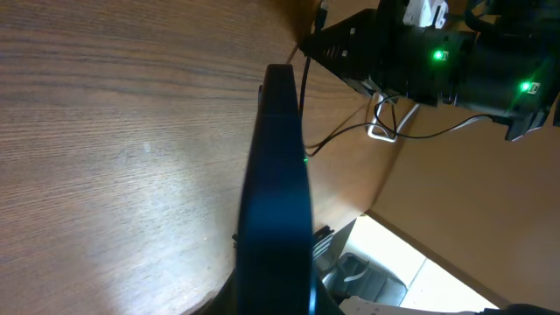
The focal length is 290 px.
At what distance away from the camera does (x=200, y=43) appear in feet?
0.731

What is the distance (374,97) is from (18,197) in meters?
0.515

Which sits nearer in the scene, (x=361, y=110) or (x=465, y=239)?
(x=361, y=110)

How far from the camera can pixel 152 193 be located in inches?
9.96

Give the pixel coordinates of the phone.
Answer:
(278, 175)

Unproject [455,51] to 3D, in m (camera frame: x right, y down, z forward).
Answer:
(0.131, -0.080, 0.211)

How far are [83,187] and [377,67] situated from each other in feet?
0.809

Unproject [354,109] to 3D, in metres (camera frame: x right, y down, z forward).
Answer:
(0.129, -0.084, 0.493)

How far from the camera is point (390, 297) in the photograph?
260.7 centimetres

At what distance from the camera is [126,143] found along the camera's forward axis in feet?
0.703

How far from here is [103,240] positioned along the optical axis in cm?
23.6

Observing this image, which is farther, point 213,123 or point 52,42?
point 213,123

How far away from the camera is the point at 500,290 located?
0.745 metres

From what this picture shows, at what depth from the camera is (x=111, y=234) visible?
239 millimetres

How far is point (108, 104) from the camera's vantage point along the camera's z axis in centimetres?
19.3

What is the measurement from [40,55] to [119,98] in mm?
48

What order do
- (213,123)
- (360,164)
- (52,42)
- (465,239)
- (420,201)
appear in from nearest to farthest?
(52,42) < (213,123) < (360,164) < (465,239) < (420,201)

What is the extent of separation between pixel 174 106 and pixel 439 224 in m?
0.852
